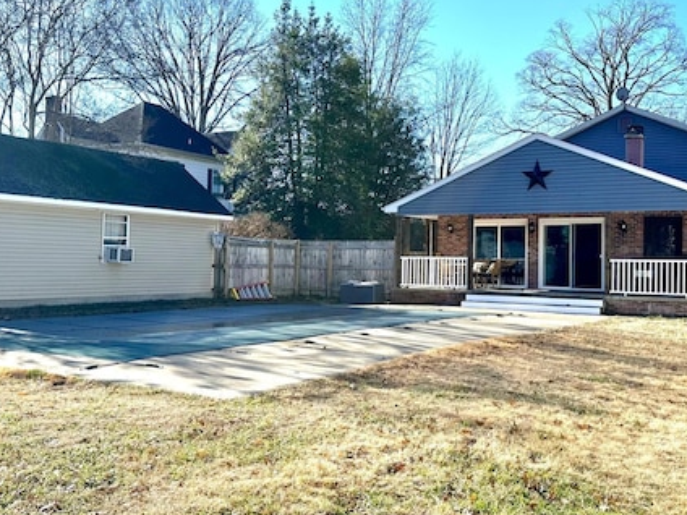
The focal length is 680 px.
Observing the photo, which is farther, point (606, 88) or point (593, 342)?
point (606, 88)

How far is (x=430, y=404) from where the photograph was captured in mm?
6191

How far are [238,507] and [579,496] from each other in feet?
6.59

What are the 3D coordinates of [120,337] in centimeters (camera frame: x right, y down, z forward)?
(-348, 125, 1083)

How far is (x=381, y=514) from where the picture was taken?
12.5 feet

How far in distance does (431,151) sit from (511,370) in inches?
1211

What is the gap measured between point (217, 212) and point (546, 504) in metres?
17.8

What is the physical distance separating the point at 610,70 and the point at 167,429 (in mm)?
40048

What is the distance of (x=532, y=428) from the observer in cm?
545

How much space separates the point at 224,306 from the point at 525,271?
8.48 metres

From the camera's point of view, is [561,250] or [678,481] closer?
[678,481]

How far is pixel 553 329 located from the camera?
41.0ft

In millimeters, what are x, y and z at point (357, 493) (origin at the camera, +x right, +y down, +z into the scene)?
(83, 1384, 4060)

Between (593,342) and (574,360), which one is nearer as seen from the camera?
(574,360)

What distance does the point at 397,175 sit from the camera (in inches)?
1183

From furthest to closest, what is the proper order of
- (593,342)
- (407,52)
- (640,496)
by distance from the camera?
1. (407,52)
2. (593,342)
3. (640,496)

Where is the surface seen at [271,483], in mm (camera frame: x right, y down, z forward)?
(-430, 1353, 4153)

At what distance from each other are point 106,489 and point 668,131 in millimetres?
20180

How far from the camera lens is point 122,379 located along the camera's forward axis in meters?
7.12

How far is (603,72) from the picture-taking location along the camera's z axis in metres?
39.5

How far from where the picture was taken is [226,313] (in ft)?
52.5

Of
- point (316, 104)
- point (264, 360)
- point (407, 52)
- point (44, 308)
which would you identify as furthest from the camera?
point (407, 52)

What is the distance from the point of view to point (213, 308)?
17.7m
